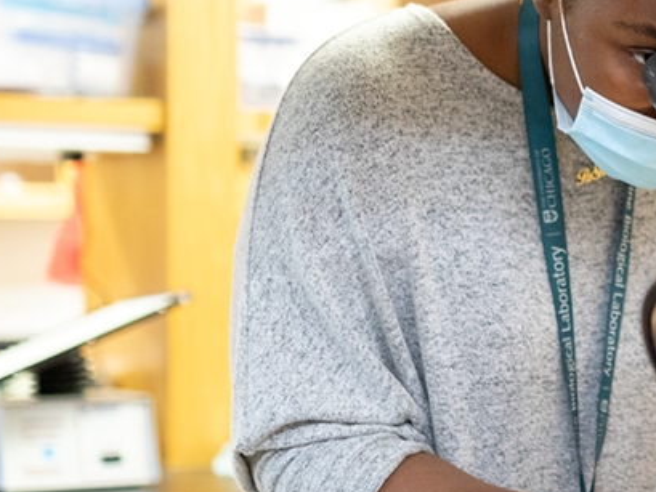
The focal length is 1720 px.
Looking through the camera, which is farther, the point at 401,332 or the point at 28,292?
the point at 28,292

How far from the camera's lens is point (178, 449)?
3.05 m

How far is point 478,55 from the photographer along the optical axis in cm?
149

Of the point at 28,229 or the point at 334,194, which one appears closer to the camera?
the point at 334,194

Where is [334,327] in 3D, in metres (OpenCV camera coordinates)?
(0.01, 0.06, 1.34)

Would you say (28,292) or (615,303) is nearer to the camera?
(615,303)

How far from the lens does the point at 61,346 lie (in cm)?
271

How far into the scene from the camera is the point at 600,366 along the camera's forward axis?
1430 millimetres

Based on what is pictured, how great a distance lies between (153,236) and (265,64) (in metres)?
0.42

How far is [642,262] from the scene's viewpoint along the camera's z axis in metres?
1.46

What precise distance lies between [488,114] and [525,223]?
0.10 m

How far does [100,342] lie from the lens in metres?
3.18

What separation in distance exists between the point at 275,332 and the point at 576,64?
0.33 metres

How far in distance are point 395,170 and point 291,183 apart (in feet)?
0.28

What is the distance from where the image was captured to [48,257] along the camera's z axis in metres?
3.45

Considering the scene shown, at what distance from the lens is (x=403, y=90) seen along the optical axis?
143 centimetres

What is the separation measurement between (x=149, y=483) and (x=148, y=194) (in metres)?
0.57

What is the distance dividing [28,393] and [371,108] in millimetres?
1649

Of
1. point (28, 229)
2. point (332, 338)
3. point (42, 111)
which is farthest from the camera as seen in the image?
point (28, 229)

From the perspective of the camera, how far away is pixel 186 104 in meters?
3.06

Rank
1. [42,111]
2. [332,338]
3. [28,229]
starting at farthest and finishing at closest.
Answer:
[28,229], [42,111], [332,338]

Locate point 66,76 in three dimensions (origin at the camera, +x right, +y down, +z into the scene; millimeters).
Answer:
(-447, -292, 2953)

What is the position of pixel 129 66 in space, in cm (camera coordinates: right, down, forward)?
(-35, -32, 303)
